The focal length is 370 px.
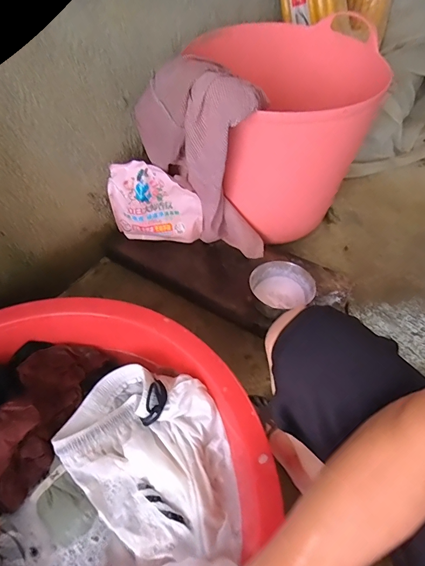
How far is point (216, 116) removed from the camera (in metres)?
0.649

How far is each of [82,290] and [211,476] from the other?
0.549 meters

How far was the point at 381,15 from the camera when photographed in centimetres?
118.6

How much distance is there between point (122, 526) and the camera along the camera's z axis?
54.2cm

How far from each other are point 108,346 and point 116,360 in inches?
1.52

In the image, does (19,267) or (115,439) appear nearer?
(115,439)

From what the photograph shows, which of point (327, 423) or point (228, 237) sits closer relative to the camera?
point (327, 423)

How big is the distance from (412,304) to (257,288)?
0.385 m

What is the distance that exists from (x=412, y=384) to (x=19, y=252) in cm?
72.7

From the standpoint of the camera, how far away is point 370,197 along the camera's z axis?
112.7 centimetres

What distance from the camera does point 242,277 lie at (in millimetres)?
872

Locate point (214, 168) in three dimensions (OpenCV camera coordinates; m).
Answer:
(0.004, -0.223, 0.717)

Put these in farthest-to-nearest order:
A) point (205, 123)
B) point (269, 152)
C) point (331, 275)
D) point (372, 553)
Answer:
point (331, 275), point (269, 152), point (205, 123), point (372, 553)

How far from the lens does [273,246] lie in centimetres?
95.4

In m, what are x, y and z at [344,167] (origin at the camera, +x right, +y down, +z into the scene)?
(0.321, -0.281, 0.893)

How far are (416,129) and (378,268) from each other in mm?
636

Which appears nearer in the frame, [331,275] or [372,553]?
[372,553]

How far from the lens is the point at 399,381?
360mm

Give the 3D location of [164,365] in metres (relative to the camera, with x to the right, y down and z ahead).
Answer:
(-0.092, 0.158, 0.704)

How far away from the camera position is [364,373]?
36.7 cm

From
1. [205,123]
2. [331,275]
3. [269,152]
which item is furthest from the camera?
[331,275]

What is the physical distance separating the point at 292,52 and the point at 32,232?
799 mm

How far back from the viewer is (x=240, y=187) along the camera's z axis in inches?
32.77
